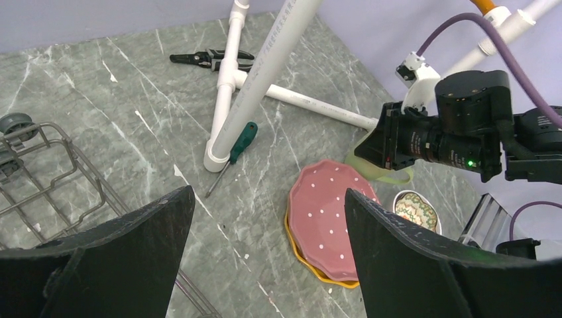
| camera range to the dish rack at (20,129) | 0.296m. |
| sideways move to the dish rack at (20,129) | 0.267m left. |
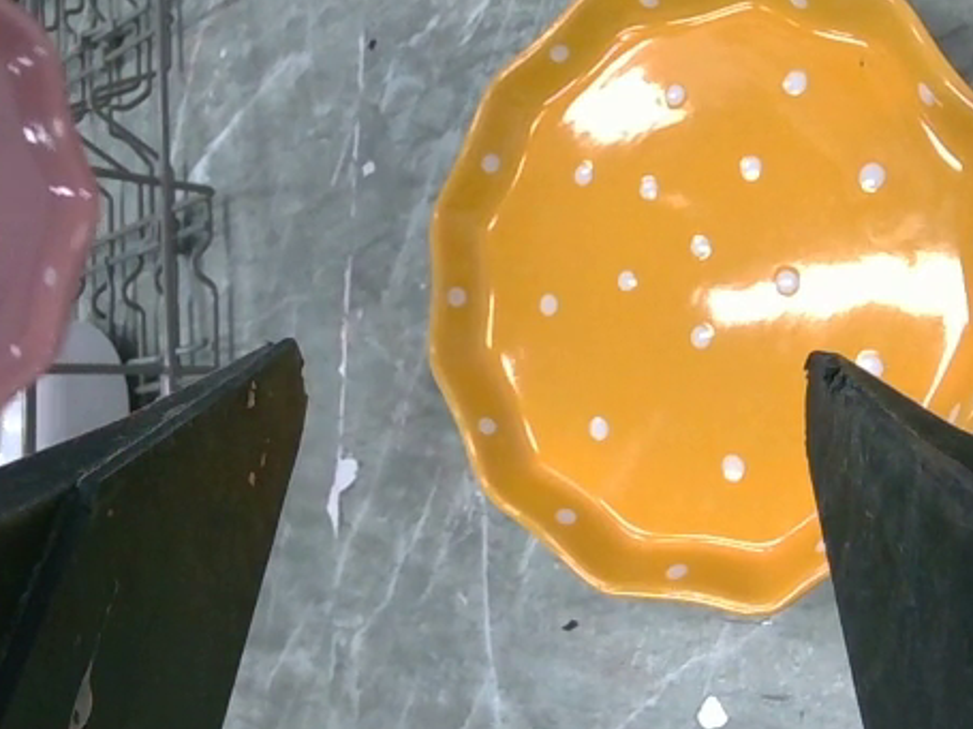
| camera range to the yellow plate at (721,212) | 0.286m. |
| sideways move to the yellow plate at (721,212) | 0.048m right. |
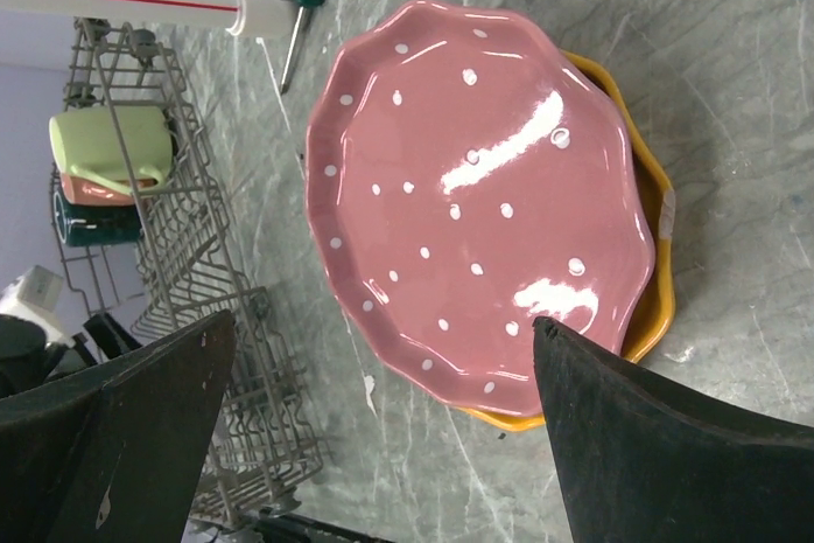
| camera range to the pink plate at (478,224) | 0.240m. |
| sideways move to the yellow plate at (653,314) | 0.103m right. |
